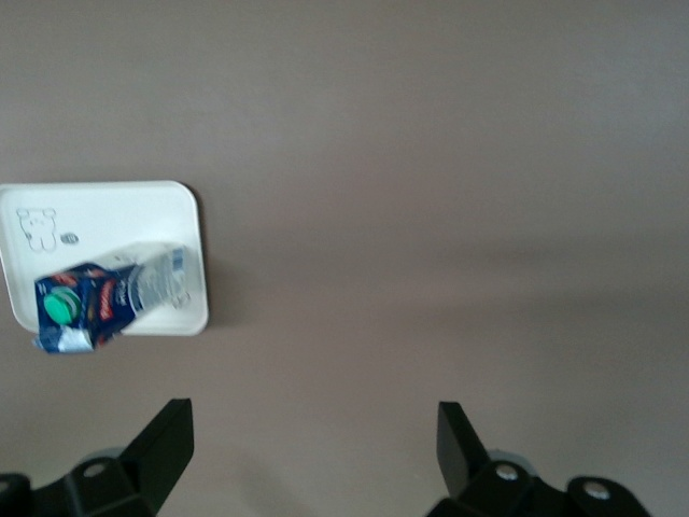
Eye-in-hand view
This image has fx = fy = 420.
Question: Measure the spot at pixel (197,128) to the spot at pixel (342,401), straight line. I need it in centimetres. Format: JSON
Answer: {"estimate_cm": 43.5}

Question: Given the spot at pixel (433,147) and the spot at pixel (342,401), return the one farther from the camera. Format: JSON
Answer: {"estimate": "spot at pixel (342,401)"}

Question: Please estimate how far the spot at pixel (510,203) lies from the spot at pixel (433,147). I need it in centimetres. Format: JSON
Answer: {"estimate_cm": 12.3}

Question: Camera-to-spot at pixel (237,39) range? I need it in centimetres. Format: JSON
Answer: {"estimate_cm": 51.9}

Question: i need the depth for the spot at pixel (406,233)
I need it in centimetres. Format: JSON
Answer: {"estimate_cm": 55.4}

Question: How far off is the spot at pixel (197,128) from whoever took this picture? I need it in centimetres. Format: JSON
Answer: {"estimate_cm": 54.9}

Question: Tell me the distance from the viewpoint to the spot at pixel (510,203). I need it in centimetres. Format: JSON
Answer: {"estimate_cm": 53.2}

